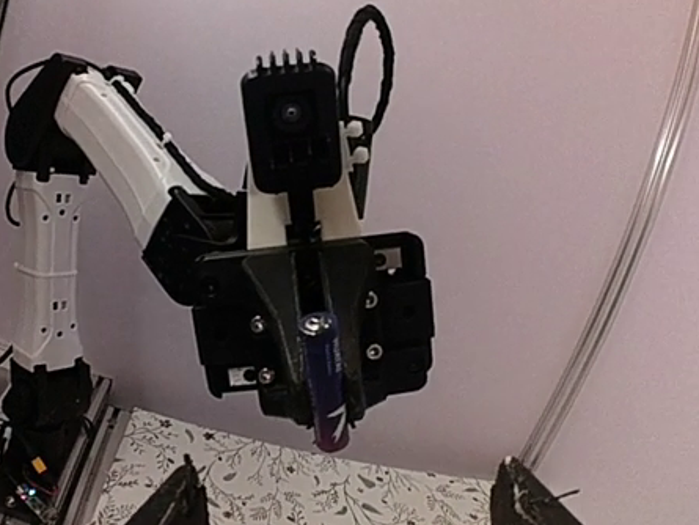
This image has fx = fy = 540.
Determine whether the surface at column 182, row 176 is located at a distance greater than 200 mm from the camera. Yes
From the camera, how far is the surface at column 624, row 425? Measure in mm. 744
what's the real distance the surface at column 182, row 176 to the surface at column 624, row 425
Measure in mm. 741
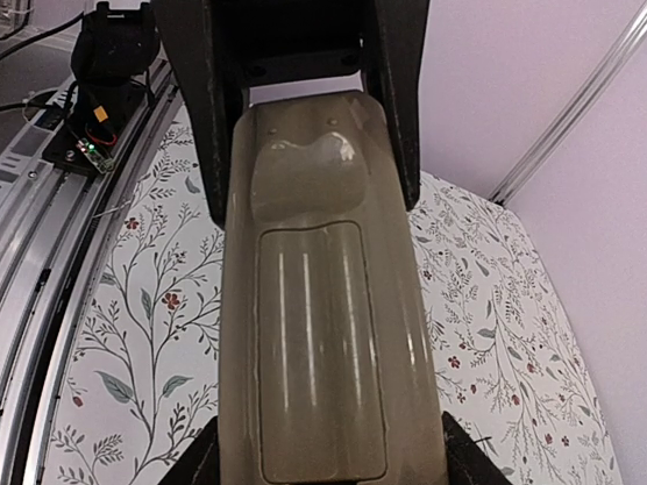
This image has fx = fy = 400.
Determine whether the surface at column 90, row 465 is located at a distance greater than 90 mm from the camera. Yes
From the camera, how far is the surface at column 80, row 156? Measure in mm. 362
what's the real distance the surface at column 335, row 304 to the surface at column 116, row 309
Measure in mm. 278
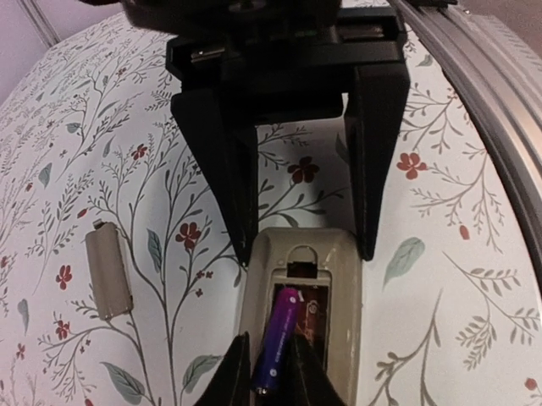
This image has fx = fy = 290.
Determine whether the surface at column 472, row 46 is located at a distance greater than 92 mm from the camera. Yes
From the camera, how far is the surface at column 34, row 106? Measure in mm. 318
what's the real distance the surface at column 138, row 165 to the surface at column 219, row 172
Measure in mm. 108
